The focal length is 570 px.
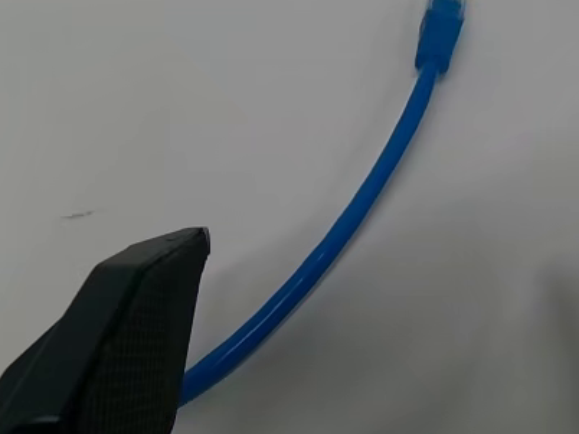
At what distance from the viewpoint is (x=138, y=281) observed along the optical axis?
0.075 metres

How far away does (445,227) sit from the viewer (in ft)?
0.402

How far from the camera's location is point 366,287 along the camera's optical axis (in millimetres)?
118

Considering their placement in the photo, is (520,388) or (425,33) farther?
(425,33)

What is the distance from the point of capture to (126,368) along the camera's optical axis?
7.0cm

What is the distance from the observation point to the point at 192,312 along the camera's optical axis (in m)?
0.094

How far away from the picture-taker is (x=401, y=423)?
0.340 ft

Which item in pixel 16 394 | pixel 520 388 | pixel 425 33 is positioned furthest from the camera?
pixel 425 33

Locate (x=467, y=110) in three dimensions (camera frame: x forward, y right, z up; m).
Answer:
(0.139, 0.045, 0.027)

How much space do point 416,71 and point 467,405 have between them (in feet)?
0.282

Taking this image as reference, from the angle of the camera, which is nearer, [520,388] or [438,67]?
[520,388]

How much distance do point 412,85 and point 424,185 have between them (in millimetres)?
32

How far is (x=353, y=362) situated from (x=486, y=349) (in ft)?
0.086

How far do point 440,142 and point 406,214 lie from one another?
0.023m

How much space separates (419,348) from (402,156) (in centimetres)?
4.7

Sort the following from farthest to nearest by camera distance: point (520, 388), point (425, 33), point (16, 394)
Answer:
point (425, 33), point (520, 388), point (16, 394)

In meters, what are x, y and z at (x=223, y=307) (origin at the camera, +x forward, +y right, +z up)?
(0.117, -0.013, -0.018)

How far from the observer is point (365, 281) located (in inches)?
4.67

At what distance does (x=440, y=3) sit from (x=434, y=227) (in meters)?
0.064

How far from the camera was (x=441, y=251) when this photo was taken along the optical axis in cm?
12.0

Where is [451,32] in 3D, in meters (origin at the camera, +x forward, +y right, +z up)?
(0.144, 0.042, 0.048)

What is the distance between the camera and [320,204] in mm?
129
